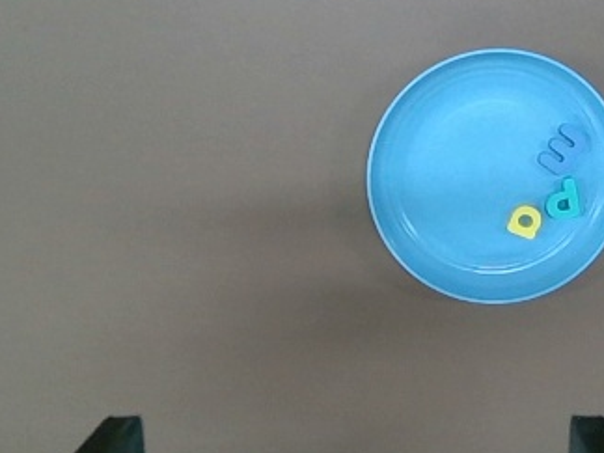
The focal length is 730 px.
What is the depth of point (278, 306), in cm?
59.0
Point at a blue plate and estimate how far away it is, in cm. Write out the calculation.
Location: (496, 133)
Edges: (497, 49), (497, 302)
Size in the image = 302 - 49 = 253 px
True size ≈ 19.7 cm
Distance = focal length * true size / size in the image = 730 * 19.7 / 253 = 56.8 cm
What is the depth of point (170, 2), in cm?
55.0
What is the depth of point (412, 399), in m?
0.603
